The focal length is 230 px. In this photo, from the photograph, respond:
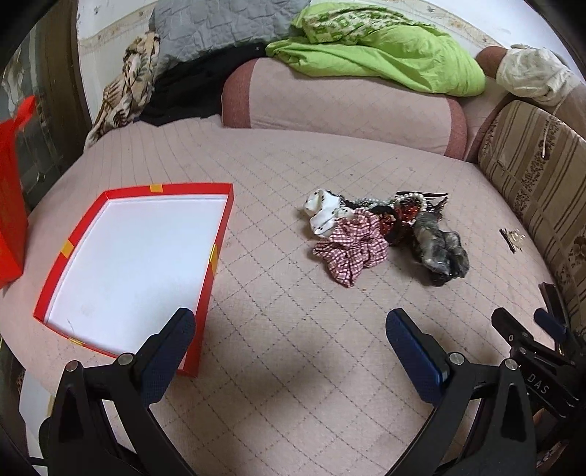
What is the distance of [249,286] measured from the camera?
0.24 metres

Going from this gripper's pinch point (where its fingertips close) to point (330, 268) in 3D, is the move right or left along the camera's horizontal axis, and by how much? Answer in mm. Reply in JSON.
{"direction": "right", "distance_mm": 44}

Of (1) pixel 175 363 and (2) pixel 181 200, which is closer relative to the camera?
(1) pixel 175 363

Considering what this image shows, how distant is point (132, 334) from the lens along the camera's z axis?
0.18 meters

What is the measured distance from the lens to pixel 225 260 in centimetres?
26.2

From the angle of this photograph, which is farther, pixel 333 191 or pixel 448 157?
pixel 448 157

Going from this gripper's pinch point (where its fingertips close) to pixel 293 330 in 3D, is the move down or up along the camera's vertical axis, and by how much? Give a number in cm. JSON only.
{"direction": "down", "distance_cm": 4.8}

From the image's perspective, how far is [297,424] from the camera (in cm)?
14.9

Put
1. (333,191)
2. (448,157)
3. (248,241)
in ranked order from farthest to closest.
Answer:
(448,157)
(333,191)
(248,241)

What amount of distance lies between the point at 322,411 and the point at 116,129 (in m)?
1.00

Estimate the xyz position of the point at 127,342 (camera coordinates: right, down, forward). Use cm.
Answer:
(-17.0, 10.0, 17.1)

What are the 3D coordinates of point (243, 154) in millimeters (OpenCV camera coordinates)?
(-103, -190, 441)

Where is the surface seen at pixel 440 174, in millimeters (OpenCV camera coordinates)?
(372, -177, 457)

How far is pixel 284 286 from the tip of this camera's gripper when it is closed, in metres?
0.11

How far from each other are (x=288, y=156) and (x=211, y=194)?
0.19 meters

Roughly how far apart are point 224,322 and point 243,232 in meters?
0.13

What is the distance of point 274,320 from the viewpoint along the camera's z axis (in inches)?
8.50

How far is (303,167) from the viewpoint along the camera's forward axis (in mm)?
414

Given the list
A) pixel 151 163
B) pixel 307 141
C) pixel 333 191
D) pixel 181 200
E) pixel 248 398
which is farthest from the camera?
pixel 307 141

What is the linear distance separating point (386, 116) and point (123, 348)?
743 mm

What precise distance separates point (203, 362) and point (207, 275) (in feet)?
0.29

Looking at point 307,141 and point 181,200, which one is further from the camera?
point 307,141

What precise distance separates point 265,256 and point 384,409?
21.6 centimetres

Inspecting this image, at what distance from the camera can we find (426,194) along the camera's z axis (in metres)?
0.33

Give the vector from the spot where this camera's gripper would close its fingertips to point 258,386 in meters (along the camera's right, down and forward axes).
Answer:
(-0.030, 0.090, 0.040)

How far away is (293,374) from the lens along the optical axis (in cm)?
18.0

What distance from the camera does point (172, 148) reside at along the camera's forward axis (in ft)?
1.52
